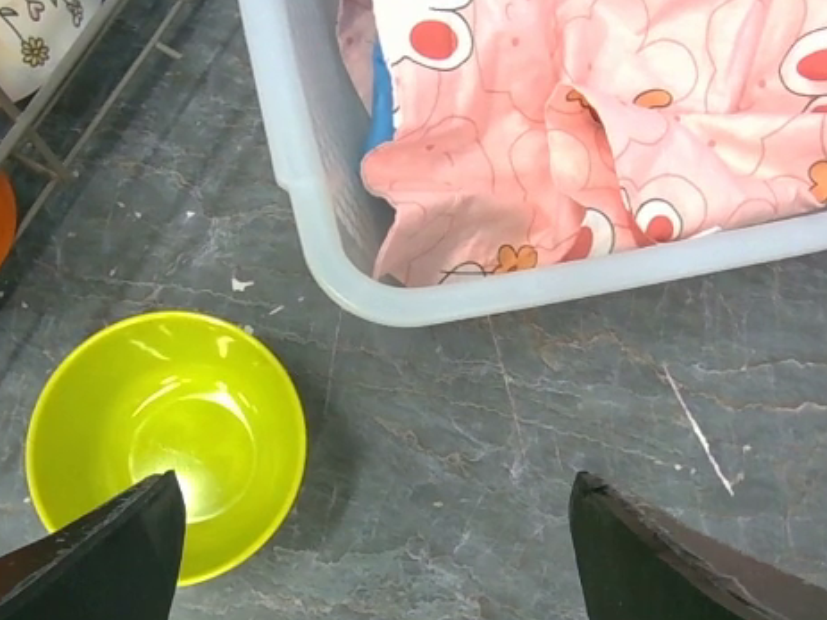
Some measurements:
To slide the lime-green bowl @ <168, 395> away from the centre of the photo, which side of it should I push, right or left?

Right.

Suppose the thin white scratch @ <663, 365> gets bumped rightward in the photo. Does that move it toward the centre?

No.

Is a left pan the correct fix for the thin white scratch being off-centre?

No.

